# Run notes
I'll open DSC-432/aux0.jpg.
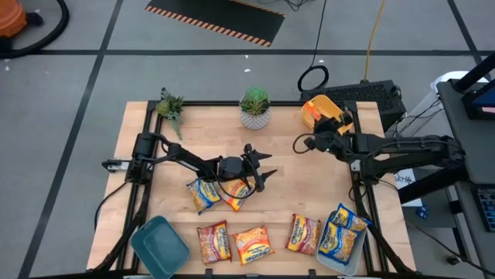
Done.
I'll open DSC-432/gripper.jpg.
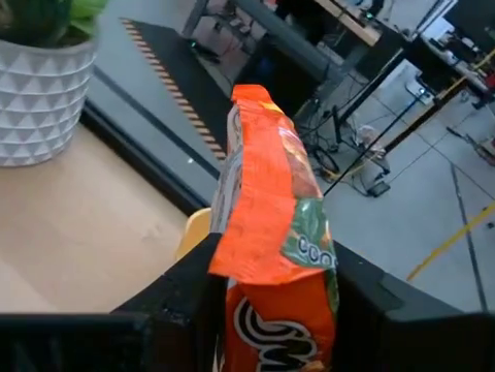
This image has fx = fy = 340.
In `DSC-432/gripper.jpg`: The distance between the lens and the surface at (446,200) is 3502 millimeters.
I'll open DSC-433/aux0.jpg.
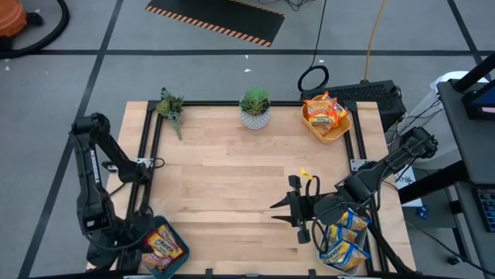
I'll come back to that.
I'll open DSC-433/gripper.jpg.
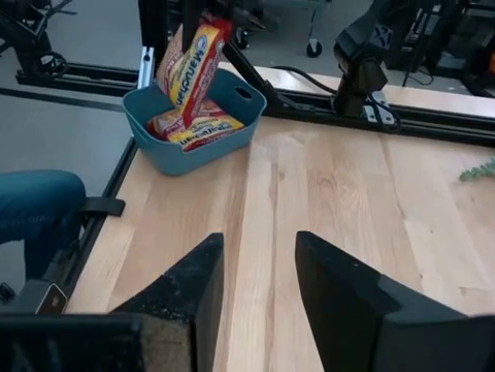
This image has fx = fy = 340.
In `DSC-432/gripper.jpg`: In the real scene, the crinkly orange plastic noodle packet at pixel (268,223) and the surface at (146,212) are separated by 287 millimeters, point to point.
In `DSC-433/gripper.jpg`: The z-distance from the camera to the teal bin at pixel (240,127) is 551 millimeters.
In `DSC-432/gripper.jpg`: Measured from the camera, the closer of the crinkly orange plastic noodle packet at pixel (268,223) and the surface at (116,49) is the crinkly orange plastic noodle packet at pixel (268,223).
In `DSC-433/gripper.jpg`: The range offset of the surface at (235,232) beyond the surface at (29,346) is 413 millimeters.
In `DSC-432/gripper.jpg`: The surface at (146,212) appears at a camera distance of 338 millimeters.
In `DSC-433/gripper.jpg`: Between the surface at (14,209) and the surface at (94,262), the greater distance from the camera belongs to the surface at (14,209).
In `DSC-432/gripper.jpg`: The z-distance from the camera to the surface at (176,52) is 2389 millimeters.
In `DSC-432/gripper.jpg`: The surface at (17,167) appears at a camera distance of 287 millimeters.
